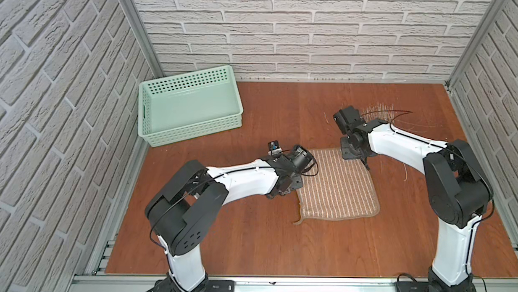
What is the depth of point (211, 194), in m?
0.48
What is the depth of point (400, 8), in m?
1.02
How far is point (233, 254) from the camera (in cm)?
82.4
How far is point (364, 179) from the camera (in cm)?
95.9
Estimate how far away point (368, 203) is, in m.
0.91
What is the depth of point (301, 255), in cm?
82.1
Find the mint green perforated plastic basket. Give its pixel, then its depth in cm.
(202, 102), 117.9 cm
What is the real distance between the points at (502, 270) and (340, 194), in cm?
45.8
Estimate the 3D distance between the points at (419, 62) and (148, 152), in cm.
105.7
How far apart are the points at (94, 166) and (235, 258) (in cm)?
46.8
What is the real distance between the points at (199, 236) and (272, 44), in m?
0.79
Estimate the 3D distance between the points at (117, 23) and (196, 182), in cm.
70.3
